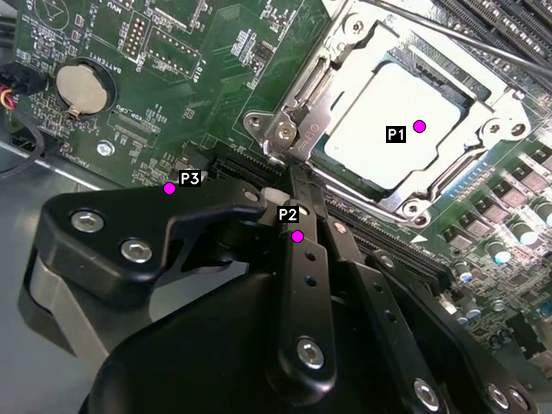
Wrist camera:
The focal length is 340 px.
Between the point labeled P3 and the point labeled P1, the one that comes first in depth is the point labeled P3.
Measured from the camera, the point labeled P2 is 9.8 cm away.
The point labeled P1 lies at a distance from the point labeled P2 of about 7.4 cm.
